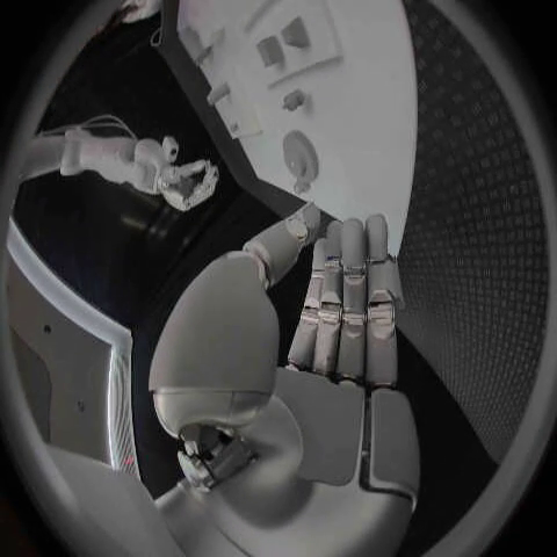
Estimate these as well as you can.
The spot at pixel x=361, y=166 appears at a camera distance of 129 millimetres.
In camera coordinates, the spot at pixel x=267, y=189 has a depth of 428 millimetres.
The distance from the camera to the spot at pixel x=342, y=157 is 141 millimetres.
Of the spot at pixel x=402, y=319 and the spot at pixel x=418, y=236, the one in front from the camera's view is the spot at pixel x=418, y=236.
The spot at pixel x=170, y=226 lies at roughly 1100 millimetres from the camera.
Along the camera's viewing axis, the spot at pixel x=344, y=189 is 173 millimetres out.
